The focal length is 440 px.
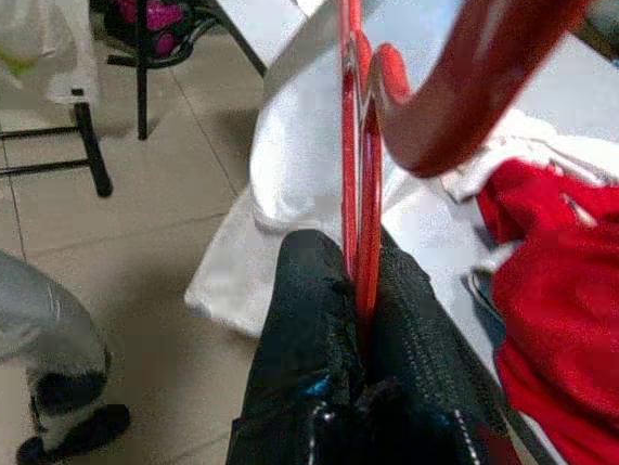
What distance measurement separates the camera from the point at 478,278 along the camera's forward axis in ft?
1.102

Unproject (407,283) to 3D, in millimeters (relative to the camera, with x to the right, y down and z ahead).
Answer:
(16, 8, 70)

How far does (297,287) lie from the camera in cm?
6.8

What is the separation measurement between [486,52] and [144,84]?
1245 millimetres

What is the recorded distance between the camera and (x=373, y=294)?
6.9cm

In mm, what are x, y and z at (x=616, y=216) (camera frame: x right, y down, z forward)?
(211, -11, 296)

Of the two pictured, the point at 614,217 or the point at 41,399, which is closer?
the point at 614,217

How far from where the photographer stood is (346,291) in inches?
2.72

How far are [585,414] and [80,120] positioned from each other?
1183 mm

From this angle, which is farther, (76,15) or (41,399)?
(76,15)

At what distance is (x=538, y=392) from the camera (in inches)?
10.89

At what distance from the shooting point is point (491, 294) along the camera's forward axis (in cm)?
29.8

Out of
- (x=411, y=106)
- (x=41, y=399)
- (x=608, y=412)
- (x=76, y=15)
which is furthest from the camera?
(x=76, y=15)

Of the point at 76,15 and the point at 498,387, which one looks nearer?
the point at 498,387

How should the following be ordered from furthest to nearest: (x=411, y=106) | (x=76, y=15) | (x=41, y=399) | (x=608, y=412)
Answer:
(x=76, y=15)
(x=41, y=399)
(x=608, y=412)
(x=411, y=106)

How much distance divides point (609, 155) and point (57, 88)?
43.34 inches

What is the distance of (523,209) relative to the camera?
0.315 metres

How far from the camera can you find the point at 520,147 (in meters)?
0.397

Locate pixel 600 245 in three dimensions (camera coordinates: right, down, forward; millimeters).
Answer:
(177, 8, 263)

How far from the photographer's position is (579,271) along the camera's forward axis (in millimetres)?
267

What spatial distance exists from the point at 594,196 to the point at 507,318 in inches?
5.28

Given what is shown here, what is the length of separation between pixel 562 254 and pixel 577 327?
0.149 ft

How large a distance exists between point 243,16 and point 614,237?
0.449m
